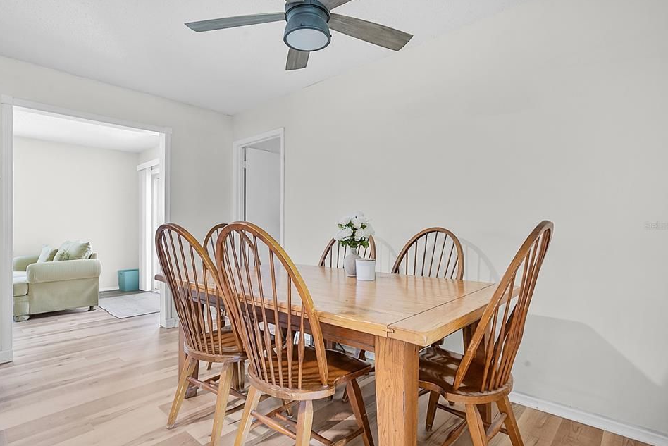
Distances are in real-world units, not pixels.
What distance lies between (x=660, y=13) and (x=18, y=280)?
19.8ft

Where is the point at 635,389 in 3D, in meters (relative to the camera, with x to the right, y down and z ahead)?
(1.53, 0.85, 1.96)

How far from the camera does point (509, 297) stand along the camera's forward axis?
1464 mm

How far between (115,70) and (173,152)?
1.00 m

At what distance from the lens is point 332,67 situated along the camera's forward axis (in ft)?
10.6

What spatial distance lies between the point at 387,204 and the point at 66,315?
4.11 meters

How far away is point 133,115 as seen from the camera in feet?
12.2

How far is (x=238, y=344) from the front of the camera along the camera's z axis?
1.79 meters

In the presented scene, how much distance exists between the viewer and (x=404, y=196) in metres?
2.91

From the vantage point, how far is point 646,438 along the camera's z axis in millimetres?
1902

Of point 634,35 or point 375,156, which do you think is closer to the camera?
point 634,35

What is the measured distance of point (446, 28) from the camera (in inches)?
103

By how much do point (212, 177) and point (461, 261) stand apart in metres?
3.13

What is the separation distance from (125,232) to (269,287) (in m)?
5.68

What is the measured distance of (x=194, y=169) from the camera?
4.21 meters

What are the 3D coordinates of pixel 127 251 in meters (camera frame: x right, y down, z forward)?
(-3.58, 0.49, 6.45)

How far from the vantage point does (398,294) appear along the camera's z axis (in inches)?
65.6

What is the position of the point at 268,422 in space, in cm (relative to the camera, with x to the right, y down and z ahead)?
(-27, 82, 155)

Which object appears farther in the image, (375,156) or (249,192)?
(249,192)

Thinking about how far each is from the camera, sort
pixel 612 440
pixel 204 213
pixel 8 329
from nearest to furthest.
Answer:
pixel 612 440, pixel 8 329, pixel 204 213

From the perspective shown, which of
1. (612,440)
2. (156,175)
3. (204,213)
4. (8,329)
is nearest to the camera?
(612,440)

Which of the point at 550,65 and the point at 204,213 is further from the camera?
the point at 204,213

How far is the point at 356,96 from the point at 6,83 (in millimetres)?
2829
